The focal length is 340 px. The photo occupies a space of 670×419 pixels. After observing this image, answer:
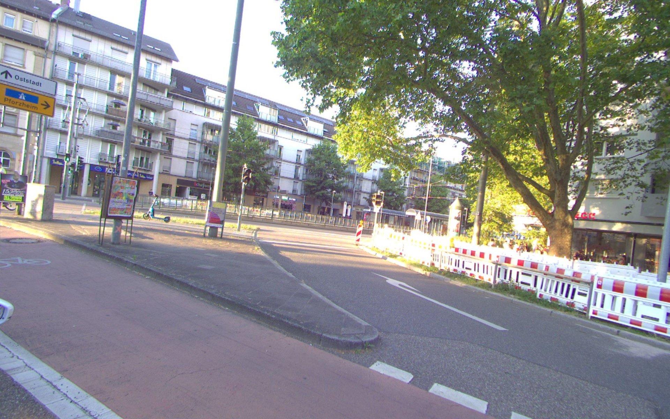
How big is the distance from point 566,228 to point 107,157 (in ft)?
157

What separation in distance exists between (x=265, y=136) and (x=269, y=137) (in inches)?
30.7

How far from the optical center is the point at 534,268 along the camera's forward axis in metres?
9.51

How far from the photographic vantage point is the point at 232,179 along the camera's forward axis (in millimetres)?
47916

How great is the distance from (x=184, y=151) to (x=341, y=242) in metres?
39.3

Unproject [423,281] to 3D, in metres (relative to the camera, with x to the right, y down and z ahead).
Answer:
(2.61, 1.81, 10.38)

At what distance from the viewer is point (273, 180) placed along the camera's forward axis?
5994 centimetres

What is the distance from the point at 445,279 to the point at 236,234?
31.8 feet

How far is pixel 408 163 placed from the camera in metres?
23.8

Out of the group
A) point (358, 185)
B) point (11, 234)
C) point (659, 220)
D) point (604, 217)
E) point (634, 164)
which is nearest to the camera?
point (11, 234)

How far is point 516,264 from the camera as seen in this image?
1000 cm

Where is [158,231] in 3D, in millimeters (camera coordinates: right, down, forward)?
(-6006, 419, 11644)

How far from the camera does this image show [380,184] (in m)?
70.1

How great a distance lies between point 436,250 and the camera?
529 inches

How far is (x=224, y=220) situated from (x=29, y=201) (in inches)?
222

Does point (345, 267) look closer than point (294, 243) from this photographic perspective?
Yes

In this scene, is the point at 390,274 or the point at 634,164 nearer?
the point at 390,274

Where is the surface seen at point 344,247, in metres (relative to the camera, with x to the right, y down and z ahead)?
(0.40, 1.47, 18.25)

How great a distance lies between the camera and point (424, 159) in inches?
923

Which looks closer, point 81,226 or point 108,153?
point 81,226

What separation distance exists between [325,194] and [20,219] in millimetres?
48343

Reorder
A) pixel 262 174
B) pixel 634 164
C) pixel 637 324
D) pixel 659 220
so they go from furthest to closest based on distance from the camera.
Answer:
pixel 262 174 → pixel 659 220 → pixel 634 164 → pixel 637 324

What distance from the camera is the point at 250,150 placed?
49589 millimetres
